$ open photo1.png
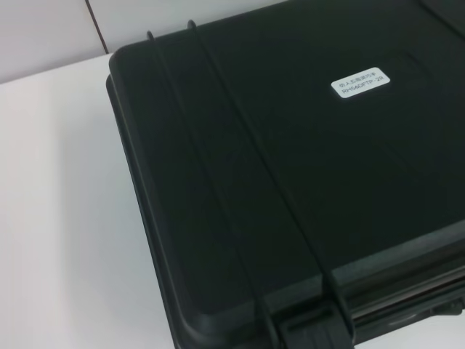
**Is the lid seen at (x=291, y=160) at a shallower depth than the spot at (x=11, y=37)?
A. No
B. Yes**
B.

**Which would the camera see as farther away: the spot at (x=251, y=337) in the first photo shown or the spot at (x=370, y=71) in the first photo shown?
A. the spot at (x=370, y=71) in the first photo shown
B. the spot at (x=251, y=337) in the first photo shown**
A.

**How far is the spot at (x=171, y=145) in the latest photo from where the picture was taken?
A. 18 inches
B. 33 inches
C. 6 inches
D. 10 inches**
D.

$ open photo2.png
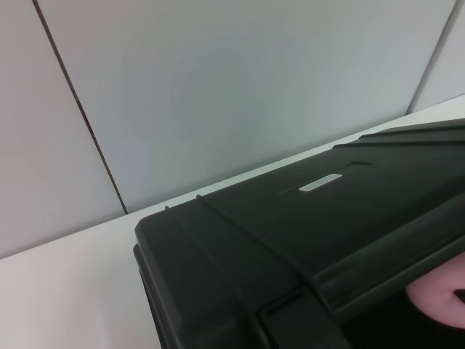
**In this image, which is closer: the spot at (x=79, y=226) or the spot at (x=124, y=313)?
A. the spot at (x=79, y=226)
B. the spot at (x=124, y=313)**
B.

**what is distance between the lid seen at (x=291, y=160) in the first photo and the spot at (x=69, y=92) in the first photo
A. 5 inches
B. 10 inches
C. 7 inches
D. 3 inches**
B.

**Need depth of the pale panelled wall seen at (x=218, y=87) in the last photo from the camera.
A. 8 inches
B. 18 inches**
B.

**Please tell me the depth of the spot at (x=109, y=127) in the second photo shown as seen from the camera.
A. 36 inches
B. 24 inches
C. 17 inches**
C.

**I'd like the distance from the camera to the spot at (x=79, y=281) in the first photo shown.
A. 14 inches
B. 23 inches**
A.

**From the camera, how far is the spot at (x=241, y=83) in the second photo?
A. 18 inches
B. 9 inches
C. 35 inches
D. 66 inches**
A.

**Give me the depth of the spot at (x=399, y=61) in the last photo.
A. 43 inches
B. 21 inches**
B.

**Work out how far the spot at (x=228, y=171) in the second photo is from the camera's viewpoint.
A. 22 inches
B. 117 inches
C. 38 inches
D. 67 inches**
A.

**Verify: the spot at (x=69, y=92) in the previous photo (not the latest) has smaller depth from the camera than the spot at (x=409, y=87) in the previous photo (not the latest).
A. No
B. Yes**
A.

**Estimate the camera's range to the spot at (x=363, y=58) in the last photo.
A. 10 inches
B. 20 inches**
B.

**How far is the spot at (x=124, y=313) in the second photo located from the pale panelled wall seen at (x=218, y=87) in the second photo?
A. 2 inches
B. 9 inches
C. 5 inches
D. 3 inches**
B.

